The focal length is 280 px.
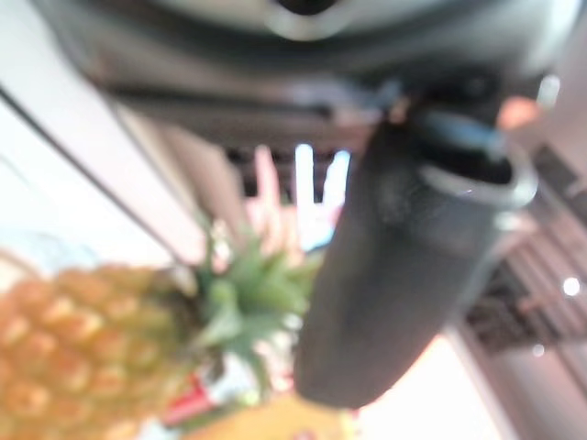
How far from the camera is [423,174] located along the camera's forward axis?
0.198 feet

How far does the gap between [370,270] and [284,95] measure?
0.162ft

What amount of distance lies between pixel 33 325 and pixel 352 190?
0.470ft

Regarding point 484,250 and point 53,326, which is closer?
point 484,250

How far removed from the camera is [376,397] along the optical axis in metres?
0.16

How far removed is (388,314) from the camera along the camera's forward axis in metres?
0.08

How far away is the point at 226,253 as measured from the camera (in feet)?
0.56

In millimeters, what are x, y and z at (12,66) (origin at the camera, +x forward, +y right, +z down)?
(581, -634, -356)

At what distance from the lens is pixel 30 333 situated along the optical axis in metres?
0.11

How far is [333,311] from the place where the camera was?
0.09m

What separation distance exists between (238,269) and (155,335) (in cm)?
5.1

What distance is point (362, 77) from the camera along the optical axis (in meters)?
0.05

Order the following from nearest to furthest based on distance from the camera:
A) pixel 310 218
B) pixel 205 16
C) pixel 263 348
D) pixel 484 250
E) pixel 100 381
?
pixel 205 16 < pixel 484 250 < pixel 100 381 < pixel 263 348 < pixel 310 218

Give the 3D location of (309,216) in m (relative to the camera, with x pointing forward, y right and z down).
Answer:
(0.302, 0.003, -0.016)

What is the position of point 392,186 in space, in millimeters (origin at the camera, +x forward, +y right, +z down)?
(63, 20, -10)

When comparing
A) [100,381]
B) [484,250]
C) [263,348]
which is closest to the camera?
[484,250]

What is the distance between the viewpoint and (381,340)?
9.0cm

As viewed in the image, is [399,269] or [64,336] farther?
[64,336]

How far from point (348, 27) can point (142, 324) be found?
0.14 m

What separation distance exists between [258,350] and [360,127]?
0.457 feet

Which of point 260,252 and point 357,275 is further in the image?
point 260,252

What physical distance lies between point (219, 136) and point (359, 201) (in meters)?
0.04

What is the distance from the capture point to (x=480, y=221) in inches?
2.38
